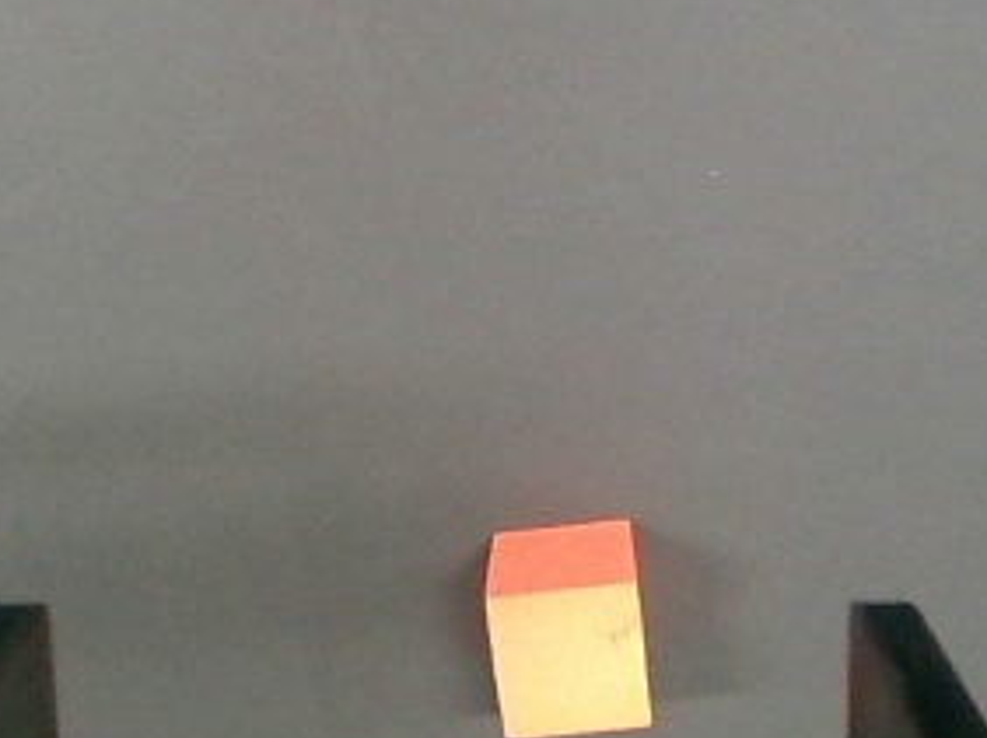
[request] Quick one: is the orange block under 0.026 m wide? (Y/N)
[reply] N
